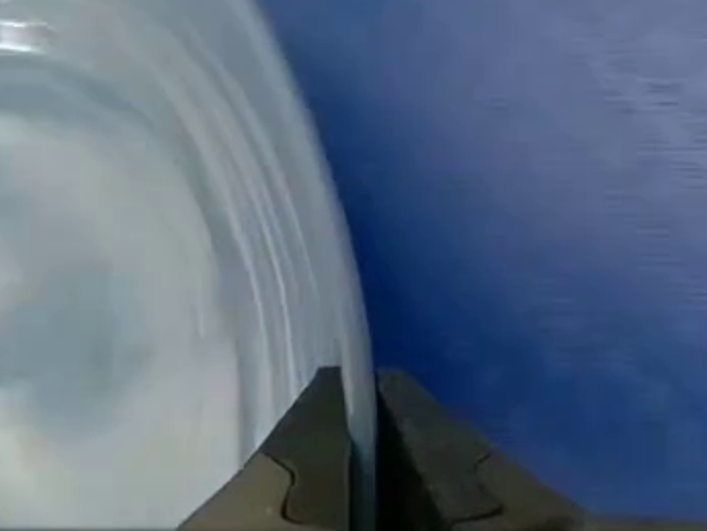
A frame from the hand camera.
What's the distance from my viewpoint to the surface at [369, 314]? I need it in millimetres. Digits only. 182
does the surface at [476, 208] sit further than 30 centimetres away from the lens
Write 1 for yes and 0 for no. 0
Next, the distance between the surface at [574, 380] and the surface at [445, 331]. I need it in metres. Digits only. 0.033
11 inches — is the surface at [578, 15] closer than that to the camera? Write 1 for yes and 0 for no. 1
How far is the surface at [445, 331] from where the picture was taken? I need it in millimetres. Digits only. 174
